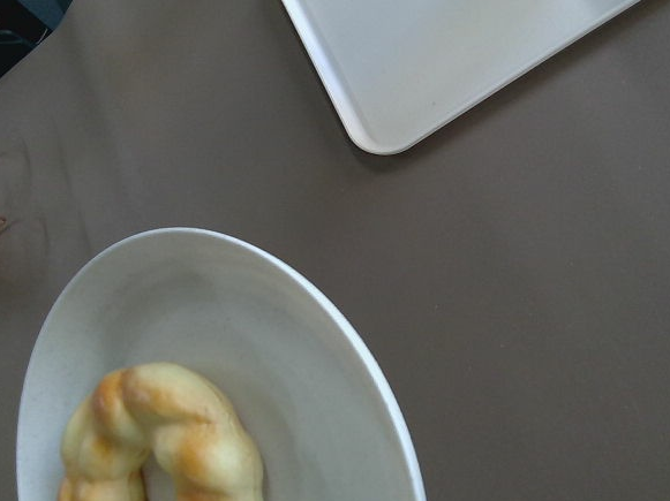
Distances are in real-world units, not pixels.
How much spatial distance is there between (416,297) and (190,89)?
0.926 feet

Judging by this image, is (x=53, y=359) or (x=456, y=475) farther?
(x=456, y=475)

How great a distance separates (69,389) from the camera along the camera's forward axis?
23.6 cm

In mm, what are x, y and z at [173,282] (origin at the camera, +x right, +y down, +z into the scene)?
(-63, 13, 208)

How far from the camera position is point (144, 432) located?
0.208 metres

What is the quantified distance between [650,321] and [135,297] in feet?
0.906

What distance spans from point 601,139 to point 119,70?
1.438 ft

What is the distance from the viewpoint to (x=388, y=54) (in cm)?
39.9

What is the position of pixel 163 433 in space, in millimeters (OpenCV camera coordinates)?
(-65, 69, 202)

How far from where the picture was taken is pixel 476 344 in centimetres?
34.2

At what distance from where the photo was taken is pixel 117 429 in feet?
0.681

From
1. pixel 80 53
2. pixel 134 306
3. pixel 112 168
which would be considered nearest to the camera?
pixel 134 306

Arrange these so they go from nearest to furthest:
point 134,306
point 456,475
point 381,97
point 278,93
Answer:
point 134,306, point 456,475, point 381,97, point 278,93

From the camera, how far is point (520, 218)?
1.121 feet

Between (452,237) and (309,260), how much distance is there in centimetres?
11.0

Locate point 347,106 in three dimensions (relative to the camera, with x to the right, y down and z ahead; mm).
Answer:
(10, -110, 407)

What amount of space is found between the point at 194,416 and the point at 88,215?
0.378 m

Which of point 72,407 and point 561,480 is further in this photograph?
point 561,480

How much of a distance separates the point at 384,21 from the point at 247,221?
0.188 meters

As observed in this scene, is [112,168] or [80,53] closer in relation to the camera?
[112,168]

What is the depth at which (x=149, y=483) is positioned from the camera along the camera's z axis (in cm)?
22.2

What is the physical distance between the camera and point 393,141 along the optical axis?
0.386m

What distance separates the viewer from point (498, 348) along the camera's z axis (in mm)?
336
